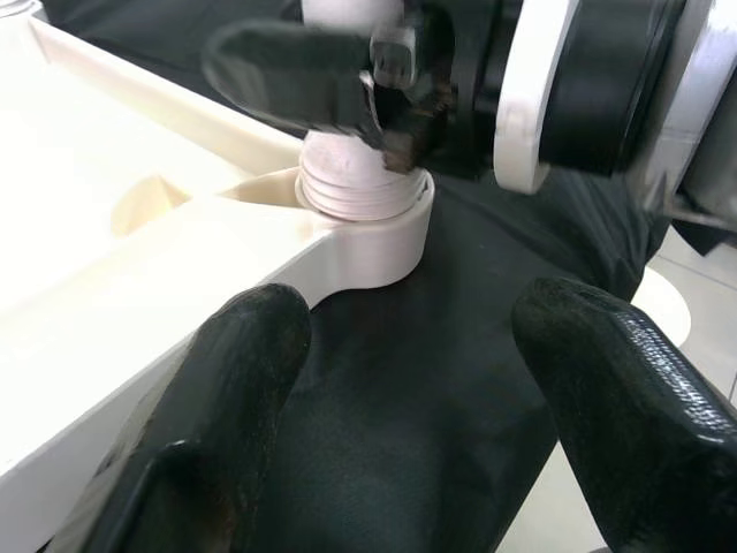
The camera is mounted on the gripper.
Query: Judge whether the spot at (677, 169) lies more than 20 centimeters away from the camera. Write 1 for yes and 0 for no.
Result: 0
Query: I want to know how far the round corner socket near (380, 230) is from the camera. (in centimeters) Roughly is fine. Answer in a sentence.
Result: From the lens, the round corner socket near (380, 230) is about 16 centimeters away.
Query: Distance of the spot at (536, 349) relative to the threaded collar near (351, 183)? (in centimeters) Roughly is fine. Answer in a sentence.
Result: In the real scene, the threaded collar near (351, 183) and the spot at (536, 349) are separated by 9 centimeters, point to point.
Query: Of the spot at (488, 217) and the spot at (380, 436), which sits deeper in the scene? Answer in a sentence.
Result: When the spot at (488, 217) and the spot at (380, 436) are compared by camera distance, the farther is the spot at (488, 217).
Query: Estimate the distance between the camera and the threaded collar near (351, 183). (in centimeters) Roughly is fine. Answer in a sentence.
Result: From the viewpoint of this photo, the threaded collar near (351, 183) is 15 centimeters away.
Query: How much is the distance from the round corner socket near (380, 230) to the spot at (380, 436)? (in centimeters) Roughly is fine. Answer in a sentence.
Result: The Euclidean distance from the round corner socket near (380, 230) to the spot at (380, 436) measures 7 centimeters.
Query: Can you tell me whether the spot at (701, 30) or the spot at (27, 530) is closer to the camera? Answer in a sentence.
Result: Of the spot at (701, 30) and the spot at (27, 530), nearest the camera position is the spot at (701, 30).
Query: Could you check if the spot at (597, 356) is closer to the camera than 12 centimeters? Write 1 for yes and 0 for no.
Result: 1
